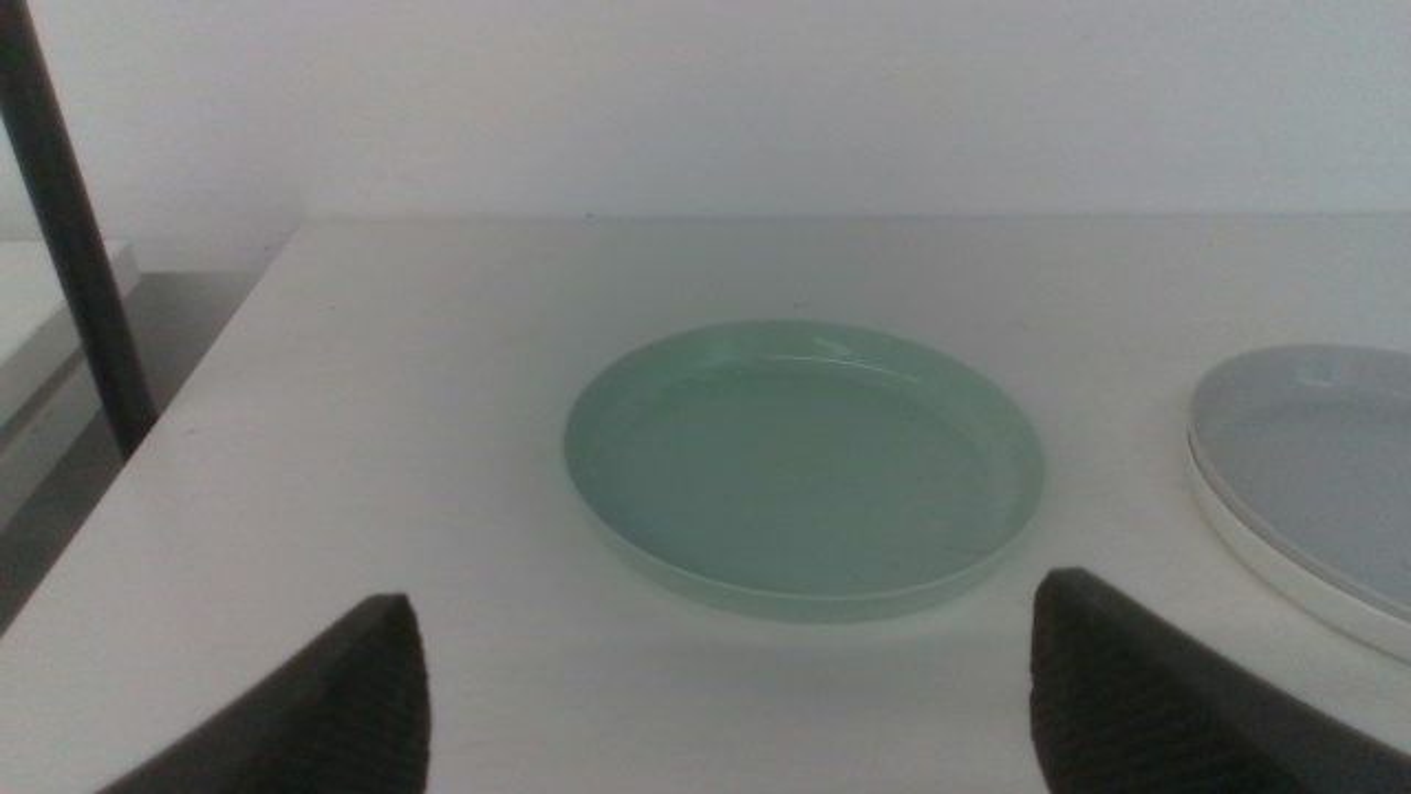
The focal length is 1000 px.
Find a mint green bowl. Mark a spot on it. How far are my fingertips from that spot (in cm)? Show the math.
Where the fingertips would meet: pixel (737, 656), depth ≈ 11.9 cm
Mint green bowl: pixel (805, 459), depth ≈ 41.1 cm
Forward = object depth - fingertip depth = 41.1 - 11.9 = 29.2 cm
Right of the fingertips ≈ 3.8 cm
Down from the fingertips ≈ -0.5 cm
Straight-line distance = √(forward² + right² + down²) = √(29.2² + 3.8² + (-0.5)²) = 29.5 cm
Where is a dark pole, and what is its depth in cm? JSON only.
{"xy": [71, 221], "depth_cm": 37.2}
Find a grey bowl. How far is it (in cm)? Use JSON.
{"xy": [1323, 451], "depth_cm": 42.1}
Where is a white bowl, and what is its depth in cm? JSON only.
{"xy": [1277, 578], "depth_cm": 34.6}
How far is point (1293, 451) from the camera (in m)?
0.421
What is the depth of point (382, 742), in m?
0.104
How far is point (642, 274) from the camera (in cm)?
56.9
